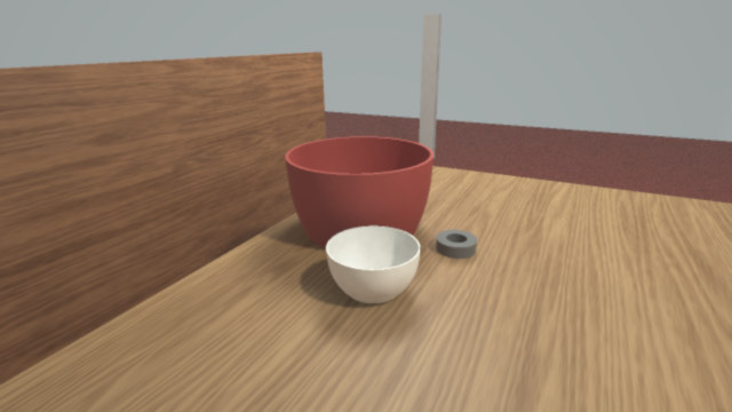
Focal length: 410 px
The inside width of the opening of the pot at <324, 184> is 229 mm.
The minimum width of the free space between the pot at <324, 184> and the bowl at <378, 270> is 20 mm.
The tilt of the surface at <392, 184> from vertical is 2°.
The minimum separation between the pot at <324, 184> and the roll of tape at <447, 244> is 37 mm.
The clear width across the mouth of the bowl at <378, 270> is 115 mm.
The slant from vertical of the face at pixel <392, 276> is 5°.
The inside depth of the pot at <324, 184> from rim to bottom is 125 mm.
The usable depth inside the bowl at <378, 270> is 59 mm.
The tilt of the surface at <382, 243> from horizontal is 78°.
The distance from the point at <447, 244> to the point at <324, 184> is 203 mm.
